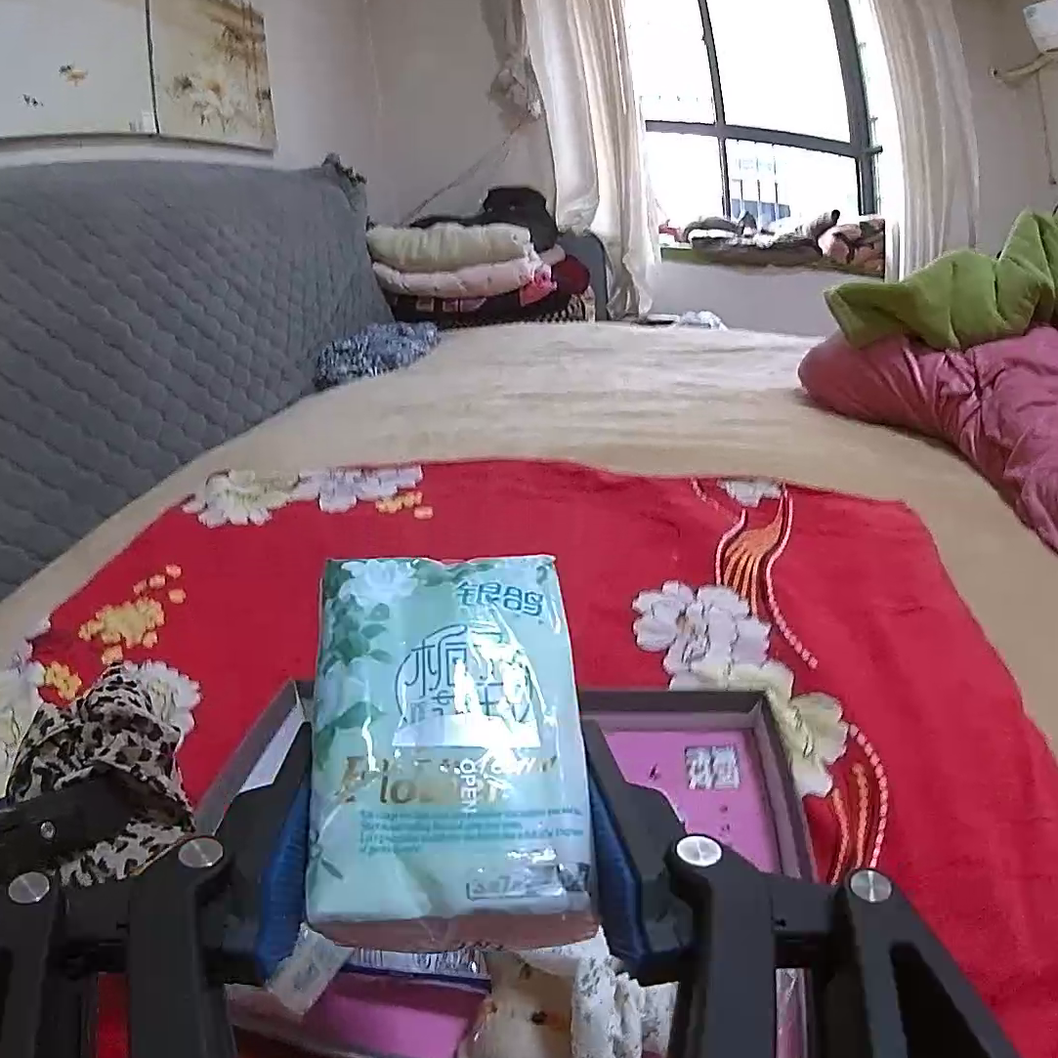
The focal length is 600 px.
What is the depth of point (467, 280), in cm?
165.8
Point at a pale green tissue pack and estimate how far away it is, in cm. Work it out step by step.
Location: (449, 740)
Opposite edges: (311, 756), (583, 749)
Size in the image = √((583 − 311)² + (756 − 749)²) = 272 px
Actual size ≈ 4.6 cm
Depth = focal length × actual size ÷ size in the image = 600 × 4.6 ÷ 272 = 10.1 cm
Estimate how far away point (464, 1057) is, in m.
0.177
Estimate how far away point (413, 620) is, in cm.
11.1
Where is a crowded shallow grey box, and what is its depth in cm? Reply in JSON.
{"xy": [736, 814], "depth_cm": 27.6}
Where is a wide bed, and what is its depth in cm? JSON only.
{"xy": [655, 407], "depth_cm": 88.7}
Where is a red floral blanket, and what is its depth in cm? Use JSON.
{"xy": [899, 681], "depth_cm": 32.4}
